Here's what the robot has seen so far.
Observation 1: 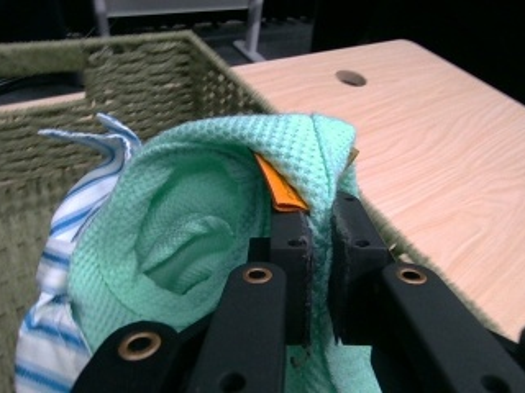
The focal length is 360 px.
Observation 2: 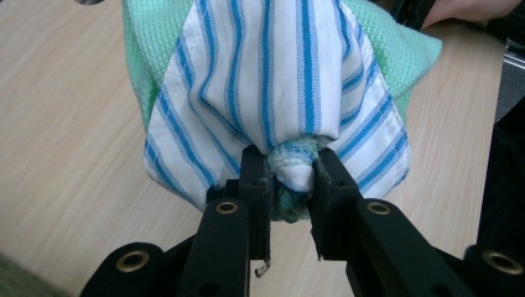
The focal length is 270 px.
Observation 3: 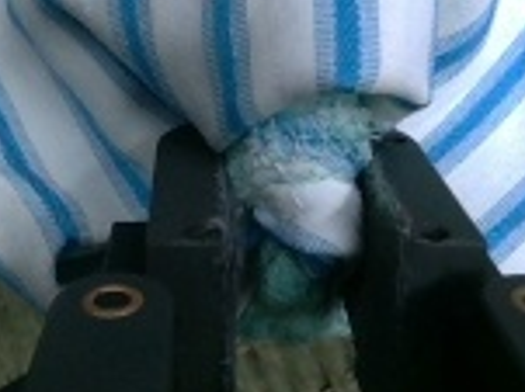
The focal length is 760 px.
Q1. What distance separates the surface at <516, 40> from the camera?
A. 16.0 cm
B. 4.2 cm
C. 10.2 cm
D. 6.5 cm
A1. C.

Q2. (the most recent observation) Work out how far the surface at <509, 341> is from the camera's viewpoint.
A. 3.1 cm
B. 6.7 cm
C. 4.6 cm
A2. B.

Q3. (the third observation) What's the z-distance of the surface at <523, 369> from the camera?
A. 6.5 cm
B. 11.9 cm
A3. A.

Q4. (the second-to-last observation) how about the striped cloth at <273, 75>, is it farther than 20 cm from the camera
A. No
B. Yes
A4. A.

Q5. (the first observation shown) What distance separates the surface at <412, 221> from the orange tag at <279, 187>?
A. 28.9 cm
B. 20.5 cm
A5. A.

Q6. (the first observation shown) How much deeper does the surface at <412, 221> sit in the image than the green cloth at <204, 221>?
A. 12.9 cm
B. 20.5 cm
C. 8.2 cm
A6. B.

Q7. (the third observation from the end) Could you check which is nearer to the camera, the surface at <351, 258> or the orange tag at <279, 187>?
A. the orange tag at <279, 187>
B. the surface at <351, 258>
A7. B.

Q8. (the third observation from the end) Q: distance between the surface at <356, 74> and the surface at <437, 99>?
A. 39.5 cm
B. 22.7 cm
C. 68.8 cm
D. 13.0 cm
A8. D.

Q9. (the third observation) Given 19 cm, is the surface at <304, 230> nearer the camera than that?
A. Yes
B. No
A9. A.

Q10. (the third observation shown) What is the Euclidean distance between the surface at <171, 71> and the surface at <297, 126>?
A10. 1.7 cm

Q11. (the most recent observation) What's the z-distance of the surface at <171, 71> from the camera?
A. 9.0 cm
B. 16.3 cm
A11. A.

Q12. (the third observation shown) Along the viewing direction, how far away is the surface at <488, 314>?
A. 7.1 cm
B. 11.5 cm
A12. A.

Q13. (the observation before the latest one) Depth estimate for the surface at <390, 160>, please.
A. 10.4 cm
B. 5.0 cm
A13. A.

